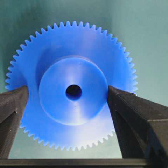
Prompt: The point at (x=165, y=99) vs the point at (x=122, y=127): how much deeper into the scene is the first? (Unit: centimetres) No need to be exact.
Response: 5 centimeters

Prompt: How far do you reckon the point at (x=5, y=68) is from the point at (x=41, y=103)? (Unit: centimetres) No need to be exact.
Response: 4 centimeters

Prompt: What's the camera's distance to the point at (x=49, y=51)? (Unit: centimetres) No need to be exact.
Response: 16 centimeters

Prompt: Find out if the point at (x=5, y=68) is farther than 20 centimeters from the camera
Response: no

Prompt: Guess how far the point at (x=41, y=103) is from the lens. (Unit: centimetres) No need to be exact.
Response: 14 centimeters

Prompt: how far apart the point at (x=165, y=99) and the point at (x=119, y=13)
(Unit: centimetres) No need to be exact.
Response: 8 centimeters

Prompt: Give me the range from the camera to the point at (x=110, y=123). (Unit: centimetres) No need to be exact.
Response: 16 centimeters

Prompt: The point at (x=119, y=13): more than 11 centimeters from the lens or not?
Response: yes

